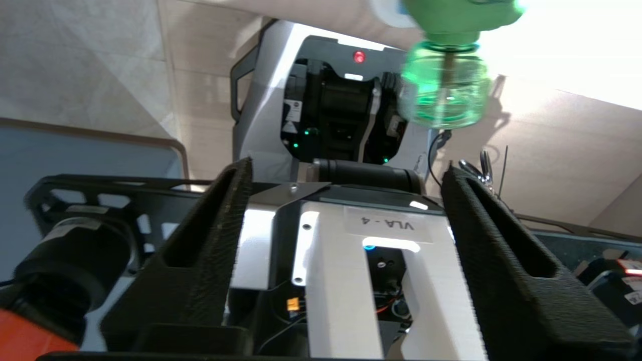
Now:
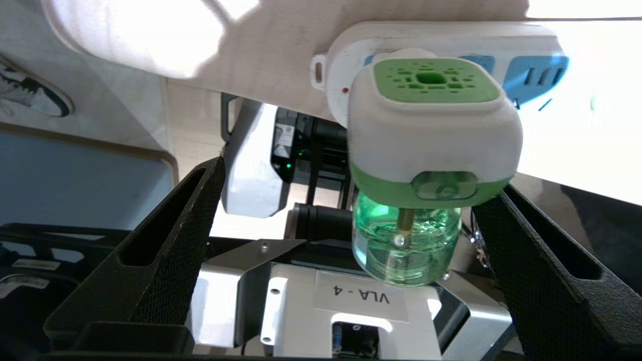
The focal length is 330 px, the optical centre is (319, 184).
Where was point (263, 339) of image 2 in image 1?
[294, 279]
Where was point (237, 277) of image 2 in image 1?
[272, 212]
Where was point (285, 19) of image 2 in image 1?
out of view
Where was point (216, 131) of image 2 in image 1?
[225, 114]
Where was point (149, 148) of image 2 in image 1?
[158, 137]
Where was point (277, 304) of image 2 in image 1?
[309, 240]
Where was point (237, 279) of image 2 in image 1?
[272, 214]
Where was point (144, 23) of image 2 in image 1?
out of view
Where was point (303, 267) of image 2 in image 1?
[331, 203]
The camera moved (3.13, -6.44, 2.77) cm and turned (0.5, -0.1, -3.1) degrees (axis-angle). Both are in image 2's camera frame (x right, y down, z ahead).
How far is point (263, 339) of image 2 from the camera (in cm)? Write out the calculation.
Match in image 1: (294, 279)
Lens distortion: small
Without the rotation = (294, 279) rotated by (-0.5, 0.1, 3.1) degrees = (289, 281)
Disparity in y = 281 - 339 = -58 px
Pixels from centre = 281 - 184 = 97 px
Depth = (focal length · move down - pixels from centre · move ahead) / disparity = (330 · (-6.44) - 97 · 2.77) / (-58) = (-2125.2 - 268.69) / (-58) = -2393.89 / (-58) = 41.3 cm
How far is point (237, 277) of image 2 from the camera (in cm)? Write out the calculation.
Match in image 1: (272, 212)
Lens distortion: small
Without the rotation = (272, 212) rotated by (-0.5, 0.1, 3.1) degrees = (271, 212)
Disparity in y = 212 - 277 = -65 px
Pixels from centre = 212 - 184 = 28 px
Depth = (focal length · move down - pixels from centre · move ahead) / disparity = (330 · (-6.44) - 28 · 2.77) / (-65) = (-2125.2 - 77.56) / (-65) = -2202.76 / (-65) = 33.9 cm
